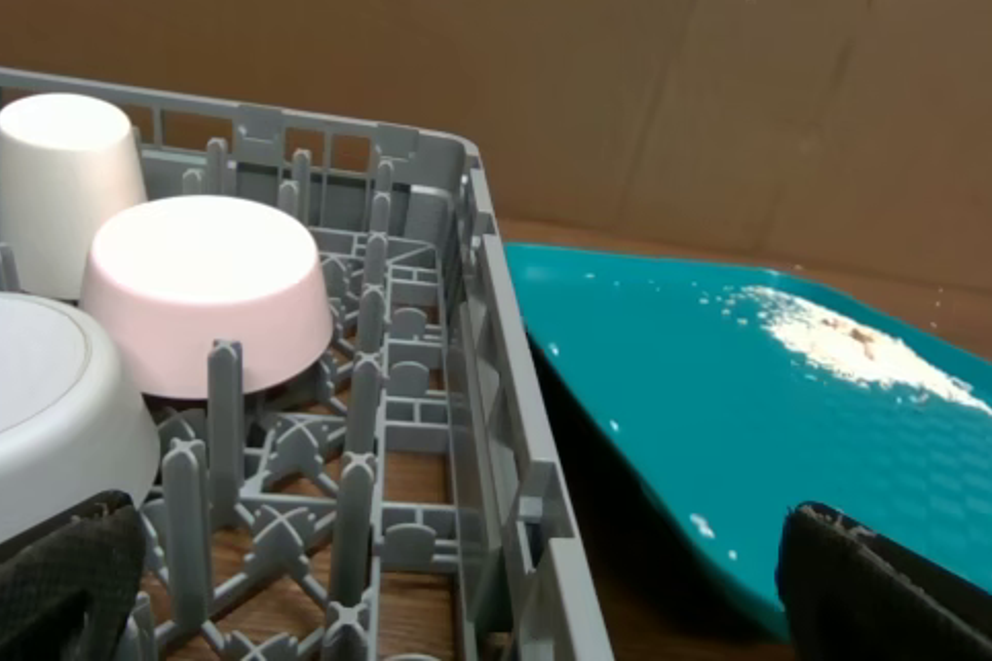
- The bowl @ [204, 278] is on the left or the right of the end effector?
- It's left for the bowl @ [204, 278].
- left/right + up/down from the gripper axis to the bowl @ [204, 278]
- It's 10.8 centimeters left and 4.5 centimeters down.
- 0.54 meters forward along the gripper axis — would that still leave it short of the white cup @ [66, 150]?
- Nope.
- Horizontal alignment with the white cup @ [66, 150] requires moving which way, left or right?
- Easy: left.
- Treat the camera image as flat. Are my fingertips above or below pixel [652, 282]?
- In the camera image, the fingertips are below pixel [652, 282].
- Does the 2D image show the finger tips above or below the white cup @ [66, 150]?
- In the 2D image, the finger tips are below the white cup @ [66, 150].
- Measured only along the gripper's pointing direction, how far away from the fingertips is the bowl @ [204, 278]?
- Approx. 18.3 centimeters.
